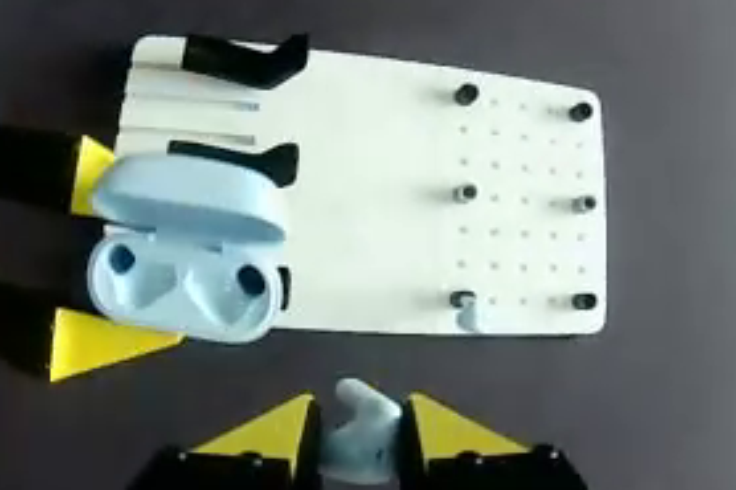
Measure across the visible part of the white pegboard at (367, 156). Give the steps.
True span ≈ 15.8 cm
Endpoints: (351, 331), (376, 59)
Apparent span = √((376 - 351)² + (331 - 59)²) = 273 px
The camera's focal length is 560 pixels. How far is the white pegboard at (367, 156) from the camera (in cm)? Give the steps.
Distance from the camera = focal length × true span / apparent span = 560 × 15.8 / 273 = 32.4 cm
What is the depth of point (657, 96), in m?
0.376
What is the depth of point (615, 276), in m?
0.342
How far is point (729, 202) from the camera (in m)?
0.375
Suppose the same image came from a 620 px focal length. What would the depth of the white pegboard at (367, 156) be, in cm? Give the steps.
Distance from the camera = focal length × true span / apparent span = 620 × 15.8 / 273 = 35.9 cm
